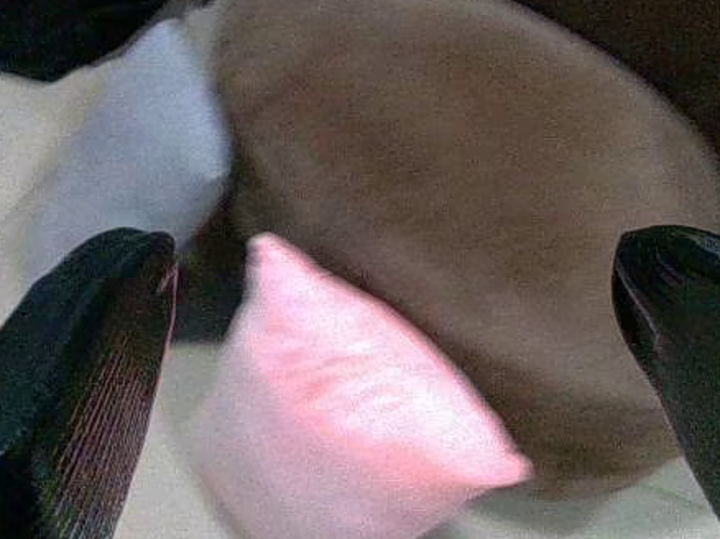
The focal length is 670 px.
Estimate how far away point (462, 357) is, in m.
0.582
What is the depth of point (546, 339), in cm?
56.9
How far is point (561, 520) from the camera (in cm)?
84.2
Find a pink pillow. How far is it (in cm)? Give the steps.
Pixel: (341, 437)
Edge pixels: (238, 308), (417, 536)
Span in the image = √((417 - 238)² + (536 - 308)²) = 290 px
Real span ≈ 24.0 cm
Depth = focal length · real span / span in the image = 670 · 24.0 / 290 = 55.4 cm
